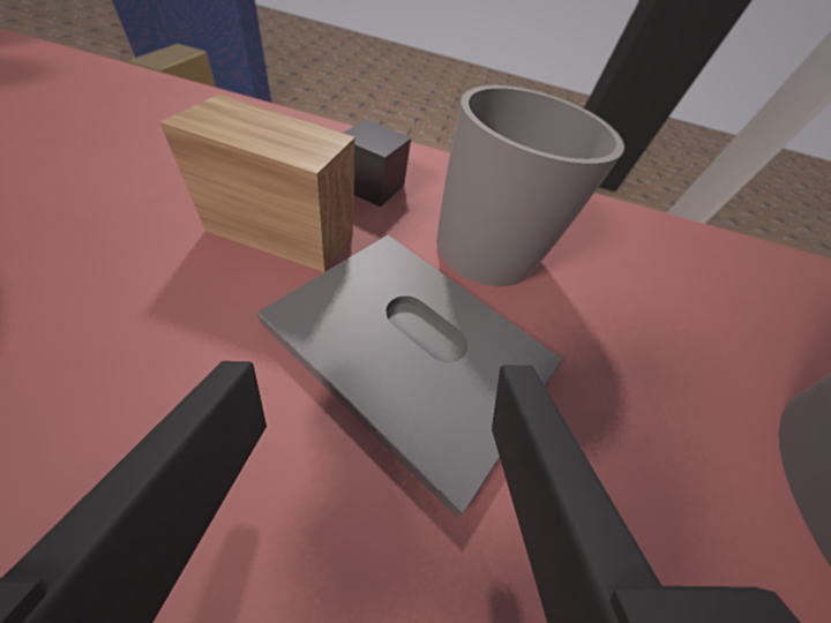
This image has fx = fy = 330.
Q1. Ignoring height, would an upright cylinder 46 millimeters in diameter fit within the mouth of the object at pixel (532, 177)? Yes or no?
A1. yes

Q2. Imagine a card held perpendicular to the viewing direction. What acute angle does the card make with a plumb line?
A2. about 51°

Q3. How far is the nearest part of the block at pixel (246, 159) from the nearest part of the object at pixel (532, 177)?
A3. about 45 millimeters

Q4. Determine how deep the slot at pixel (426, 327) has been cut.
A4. about 6 millimeters

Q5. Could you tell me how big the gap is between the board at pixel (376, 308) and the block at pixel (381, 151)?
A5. about 37 millimeters

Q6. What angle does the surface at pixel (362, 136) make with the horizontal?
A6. about 0°

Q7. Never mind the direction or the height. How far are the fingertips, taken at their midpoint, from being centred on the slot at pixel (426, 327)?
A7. about 50 millimeters

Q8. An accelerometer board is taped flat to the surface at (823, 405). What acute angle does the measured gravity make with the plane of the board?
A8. about 9°

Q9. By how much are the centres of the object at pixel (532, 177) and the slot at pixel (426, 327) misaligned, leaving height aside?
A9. about 81 millimeters

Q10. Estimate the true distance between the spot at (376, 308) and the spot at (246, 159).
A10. about 80 millimeters

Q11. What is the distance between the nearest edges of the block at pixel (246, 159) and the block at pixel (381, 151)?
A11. about 31 millimeters

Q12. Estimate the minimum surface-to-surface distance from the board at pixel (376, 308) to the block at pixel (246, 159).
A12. about 6 millimeters

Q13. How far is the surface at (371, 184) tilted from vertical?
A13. about 0°

